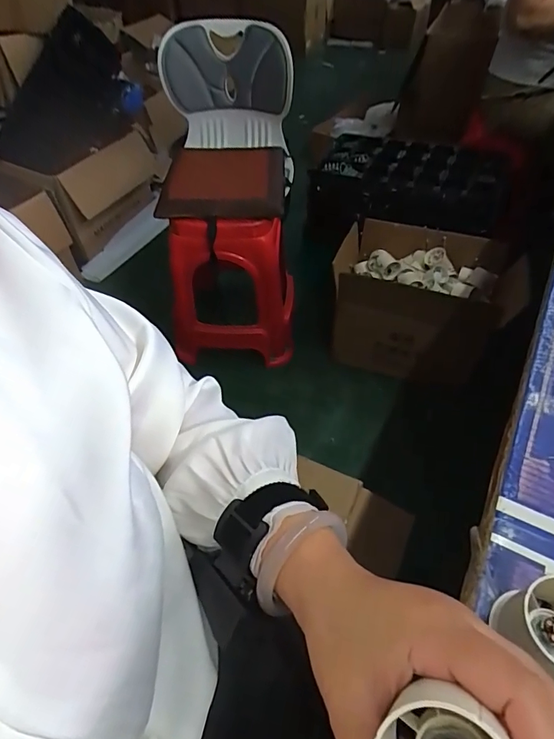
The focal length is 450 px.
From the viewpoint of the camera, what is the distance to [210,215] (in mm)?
1062

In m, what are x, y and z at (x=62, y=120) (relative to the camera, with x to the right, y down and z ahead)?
(-0.713, -0.827, 1.484)

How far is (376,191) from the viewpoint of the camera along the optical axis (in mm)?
1252

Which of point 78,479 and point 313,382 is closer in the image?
point 78,479

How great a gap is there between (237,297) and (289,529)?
1023 mm

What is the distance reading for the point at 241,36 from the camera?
1016 mm

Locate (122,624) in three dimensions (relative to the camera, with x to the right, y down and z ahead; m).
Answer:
(-0.072, 0.120, 0.210)

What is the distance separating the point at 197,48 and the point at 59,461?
3.837 feet

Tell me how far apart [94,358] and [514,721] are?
22.6 centimetres

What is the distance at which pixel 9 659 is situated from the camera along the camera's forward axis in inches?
7.11

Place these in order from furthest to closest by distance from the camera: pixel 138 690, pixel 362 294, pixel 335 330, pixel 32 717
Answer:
pixel 335 330
pixel 362 294
pixel 138 690
pixel 32 717

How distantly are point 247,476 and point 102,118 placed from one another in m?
1.63

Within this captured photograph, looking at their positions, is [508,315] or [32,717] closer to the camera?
[32,717]

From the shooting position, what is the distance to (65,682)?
0.19m

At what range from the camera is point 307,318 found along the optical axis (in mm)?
1386

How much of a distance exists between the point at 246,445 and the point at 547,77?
1460 mm

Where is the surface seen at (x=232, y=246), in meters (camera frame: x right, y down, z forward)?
(-0.110, -0.306, 1.108)

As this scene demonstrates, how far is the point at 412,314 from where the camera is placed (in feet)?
3.87

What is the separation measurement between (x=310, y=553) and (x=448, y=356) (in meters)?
1.06

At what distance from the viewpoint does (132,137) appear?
1.66m

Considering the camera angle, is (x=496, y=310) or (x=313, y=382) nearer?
(x=496, y=310)

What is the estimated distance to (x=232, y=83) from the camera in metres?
1.12

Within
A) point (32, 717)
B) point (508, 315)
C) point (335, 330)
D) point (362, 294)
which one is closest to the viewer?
point (32, 717)
